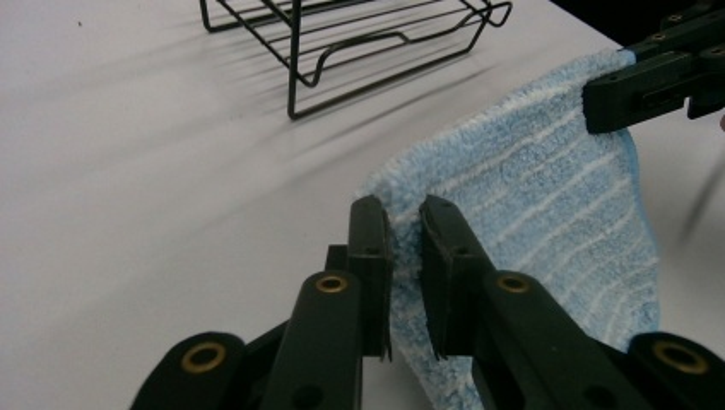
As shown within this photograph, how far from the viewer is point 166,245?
173 millimetres

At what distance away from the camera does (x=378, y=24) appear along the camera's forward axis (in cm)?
33.3

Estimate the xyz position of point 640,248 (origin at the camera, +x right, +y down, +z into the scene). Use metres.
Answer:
(0.141, 0.022, 0.187)

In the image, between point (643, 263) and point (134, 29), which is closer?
point (643, 263)

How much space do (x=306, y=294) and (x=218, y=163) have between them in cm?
16.2

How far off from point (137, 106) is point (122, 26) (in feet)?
0.27

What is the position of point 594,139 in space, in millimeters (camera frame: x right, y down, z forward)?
(102, -29, 163)

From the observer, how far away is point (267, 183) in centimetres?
20.6

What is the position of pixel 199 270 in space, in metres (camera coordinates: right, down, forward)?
(-0.075, 0.030, 0.170)

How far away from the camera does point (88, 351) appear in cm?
14.2

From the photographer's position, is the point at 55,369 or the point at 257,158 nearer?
the point at 55,369

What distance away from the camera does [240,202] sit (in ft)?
0.64

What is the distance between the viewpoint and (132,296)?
0.16 m

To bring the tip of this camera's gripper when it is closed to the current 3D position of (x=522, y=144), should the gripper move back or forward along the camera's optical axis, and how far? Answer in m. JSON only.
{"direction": "forward", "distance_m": 0.024}

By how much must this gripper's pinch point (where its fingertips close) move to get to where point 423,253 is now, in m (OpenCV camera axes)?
(0.006, 0.005, -0.019)

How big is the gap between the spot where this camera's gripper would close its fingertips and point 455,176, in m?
0.03

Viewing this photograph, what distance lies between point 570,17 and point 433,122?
12.14 inches

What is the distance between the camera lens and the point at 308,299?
6.5 cm

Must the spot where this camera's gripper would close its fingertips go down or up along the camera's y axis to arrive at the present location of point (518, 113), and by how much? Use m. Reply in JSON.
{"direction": "up", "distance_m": 0.041}

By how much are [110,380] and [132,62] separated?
194 millimetres

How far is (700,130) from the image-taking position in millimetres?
344

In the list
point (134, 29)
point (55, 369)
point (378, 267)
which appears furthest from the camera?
point (134, 29)

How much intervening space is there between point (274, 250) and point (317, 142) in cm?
8.0

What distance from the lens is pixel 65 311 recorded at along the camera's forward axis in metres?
0.15

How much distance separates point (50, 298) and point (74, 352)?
1.05 inches

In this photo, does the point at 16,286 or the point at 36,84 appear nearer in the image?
the point at 16,286

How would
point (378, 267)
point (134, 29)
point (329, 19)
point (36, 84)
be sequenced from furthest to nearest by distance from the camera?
point (329, 19) → point (134, 29) → point (36, 84) → point (378, 267)
